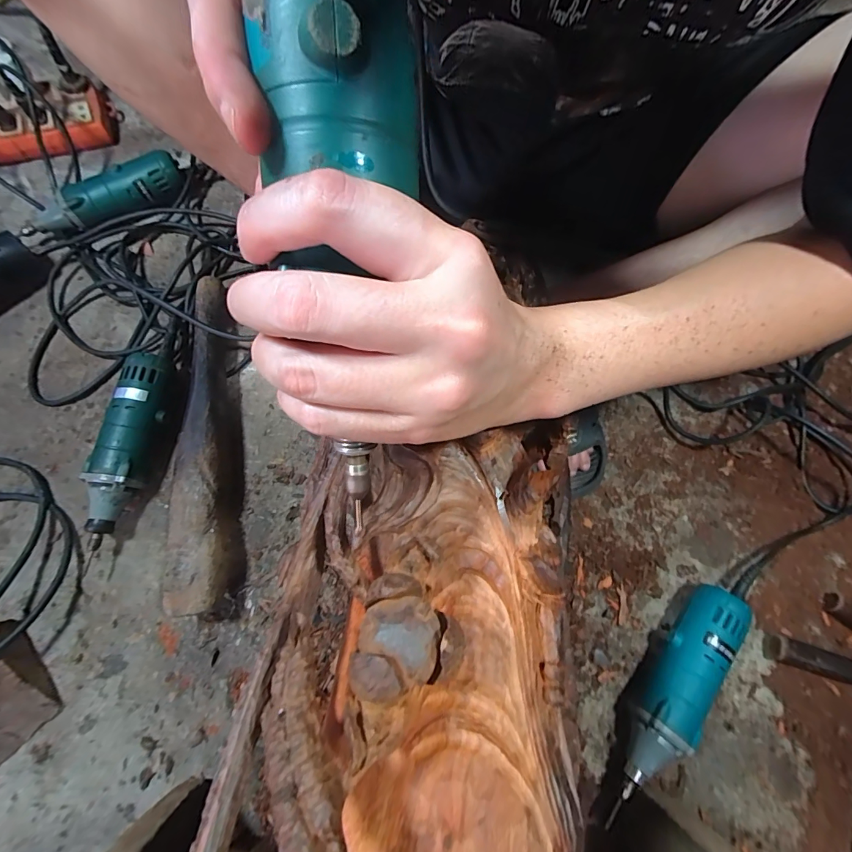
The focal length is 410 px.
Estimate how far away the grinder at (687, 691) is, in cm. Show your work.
Edges: (717, 586), (607, 828)
True span ≈ 25.7 cm
Span in the image = √((717 − 607)² + (828 − 586)²) = 266 px
Depth = focal length × true span ÷ span in the image = 410 × 25.7 ÷ 266 = 39.6 cm
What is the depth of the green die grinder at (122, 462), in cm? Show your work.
Edges: (166, 354), (92, 548)
True span ≈ 22.6 cm
Span in the image = √((166 − 92)² + (548 − 354)²) = 208 px
Depth = focal length × true span ÷ span in the image = 410 × 22.6 ÷ 208 = 44.5 cm
